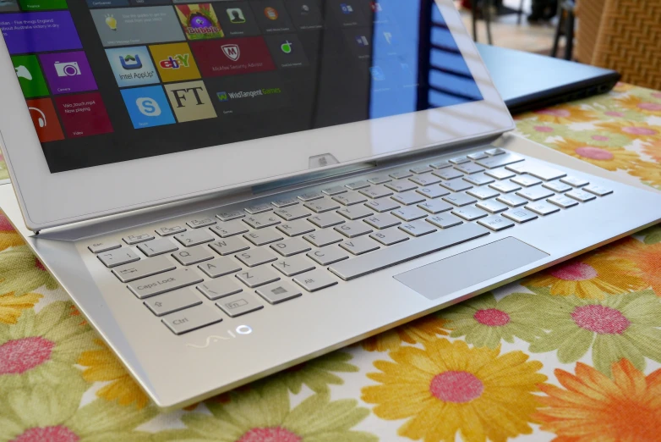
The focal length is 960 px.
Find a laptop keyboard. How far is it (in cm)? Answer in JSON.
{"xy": [333, 233], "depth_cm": 46.3}
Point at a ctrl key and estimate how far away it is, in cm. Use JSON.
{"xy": [192, 319], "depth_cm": 39.2}
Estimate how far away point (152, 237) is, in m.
0.459
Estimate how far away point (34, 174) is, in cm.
45.2
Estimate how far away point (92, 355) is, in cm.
40.1
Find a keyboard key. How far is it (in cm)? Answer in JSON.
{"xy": [406, 251], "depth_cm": 45.0}
